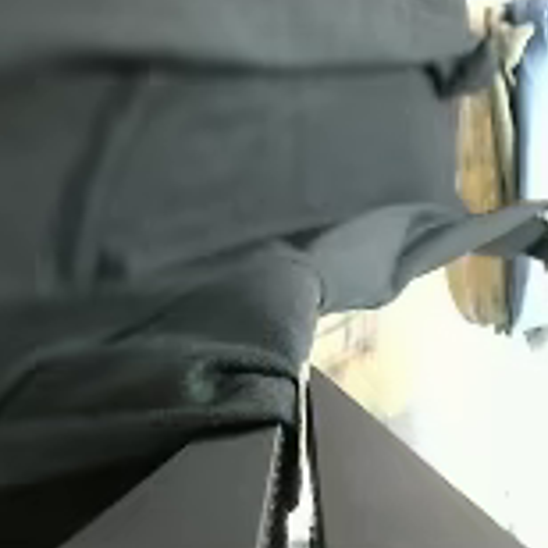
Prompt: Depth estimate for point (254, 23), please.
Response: About 19.6 in

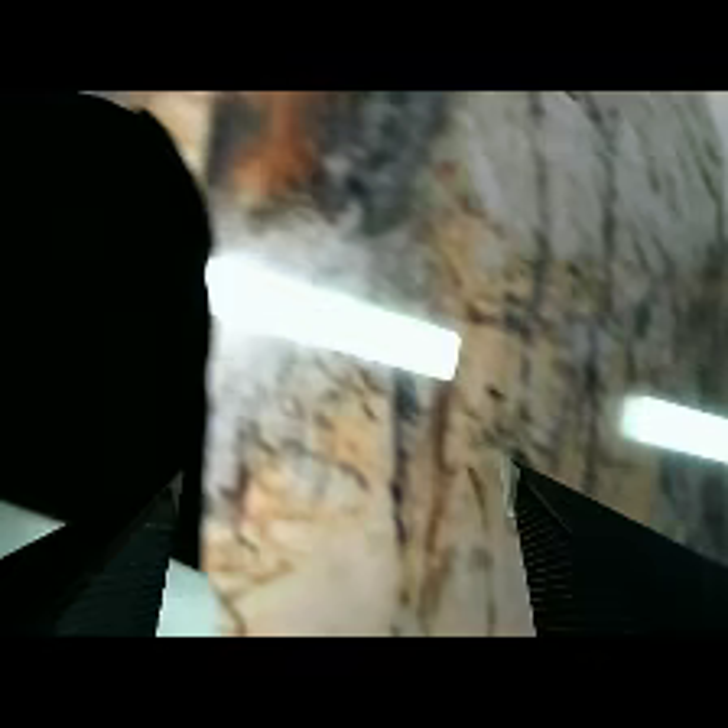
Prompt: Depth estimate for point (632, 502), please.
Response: About 20.5 in

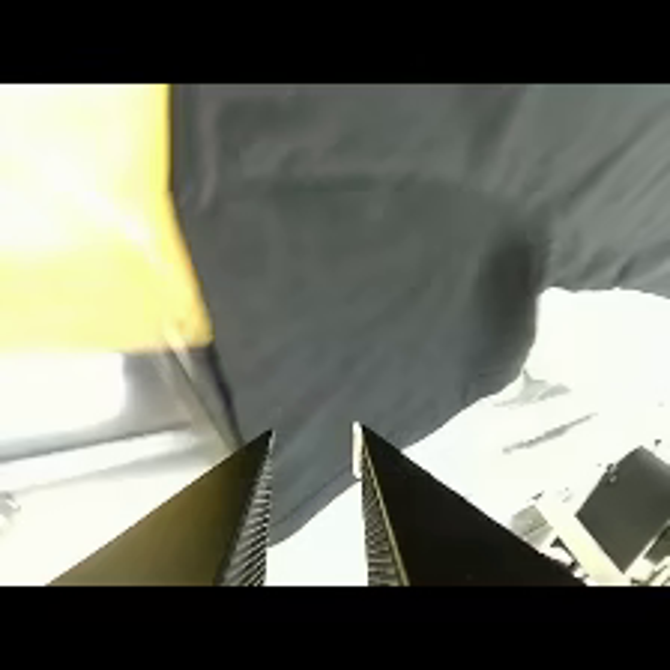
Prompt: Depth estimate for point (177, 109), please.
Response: About 8.8 in

